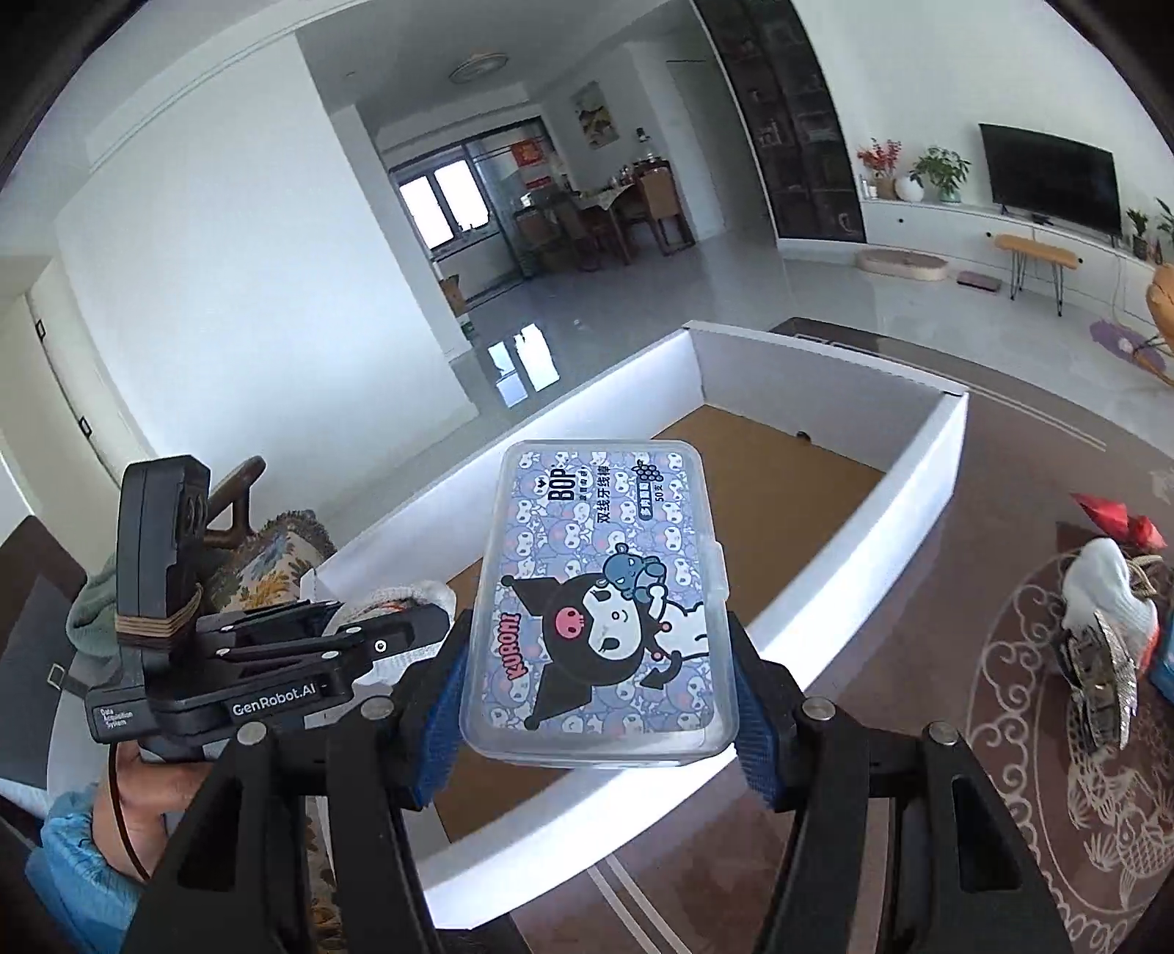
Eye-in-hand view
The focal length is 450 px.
Question: Width of the cartoon case please.
Answer: Roughly 5.9 cm.

Question: camera to the white cardboard box distance pls
Answer: Estimated at 29.1 cm.

